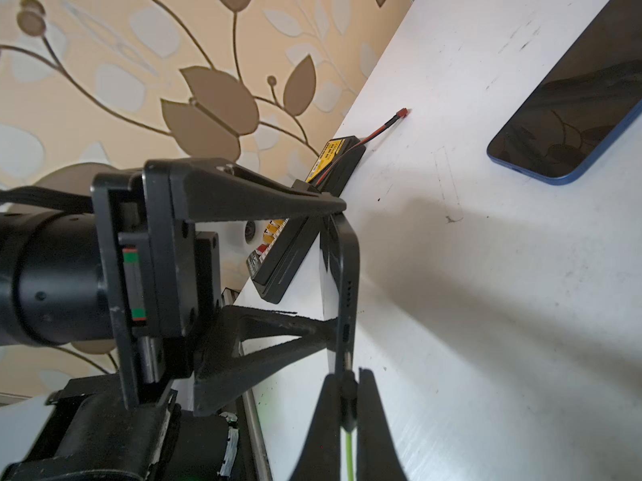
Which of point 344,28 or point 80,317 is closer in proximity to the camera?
point 80,317

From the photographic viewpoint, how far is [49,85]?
16.00 inches

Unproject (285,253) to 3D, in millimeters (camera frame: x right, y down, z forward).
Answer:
(-46, 15, 371)

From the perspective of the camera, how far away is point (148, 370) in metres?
0.13

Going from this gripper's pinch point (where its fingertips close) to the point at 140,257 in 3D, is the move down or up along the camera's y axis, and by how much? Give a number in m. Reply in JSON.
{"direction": "up", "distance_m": 0.043}

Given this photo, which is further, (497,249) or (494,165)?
(494,165)

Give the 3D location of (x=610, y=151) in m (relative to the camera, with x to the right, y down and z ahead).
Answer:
(0.165, -0.047, 0.140)

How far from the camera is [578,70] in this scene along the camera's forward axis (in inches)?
6.56

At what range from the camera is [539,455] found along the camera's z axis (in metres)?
0.11

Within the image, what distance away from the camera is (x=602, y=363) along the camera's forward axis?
0.359ft

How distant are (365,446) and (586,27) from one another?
0.28 metres

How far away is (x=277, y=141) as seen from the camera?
54.4cm

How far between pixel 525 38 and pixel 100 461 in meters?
0.46

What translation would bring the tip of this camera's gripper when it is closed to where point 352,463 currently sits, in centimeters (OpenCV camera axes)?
(1.1, 7.8, 7.0)

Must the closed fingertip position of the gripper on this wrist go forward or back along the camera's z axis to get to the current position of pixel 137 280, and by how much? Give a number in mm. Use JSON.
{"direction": "forward", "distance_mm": 23}

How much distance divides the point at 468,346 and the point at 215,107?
0.51 m

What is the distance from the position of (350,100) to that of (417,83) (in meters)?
0.26

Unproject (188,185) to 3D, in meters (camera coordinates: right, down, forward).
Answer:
(-0.051, -0.020, 0.109)

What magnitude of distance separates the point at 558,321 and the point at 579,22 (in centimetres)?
22.2

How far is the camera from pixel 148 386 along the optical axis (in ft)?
0.45

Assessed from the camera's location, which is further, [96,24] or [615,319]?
[96,24]

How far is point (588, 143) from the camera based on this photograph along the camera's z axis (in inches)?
5.67

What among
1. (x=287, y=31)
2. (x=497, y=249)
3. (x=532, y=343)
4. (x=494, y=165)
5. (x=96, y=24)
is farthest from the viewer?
(x=287, y=31)

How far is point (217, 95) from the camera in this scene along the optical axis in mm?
484

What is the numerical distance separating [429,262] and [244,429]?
0.790 ft

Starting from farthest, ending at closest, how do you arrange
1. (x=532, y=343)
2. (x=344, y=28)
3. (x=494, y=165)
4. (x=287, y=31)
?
(x=344, y=28)
(x=287, y=31)
(x=494, y=165)
(x=532, y=343)

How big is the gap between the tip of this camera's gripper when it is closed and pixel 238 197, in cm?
8.3
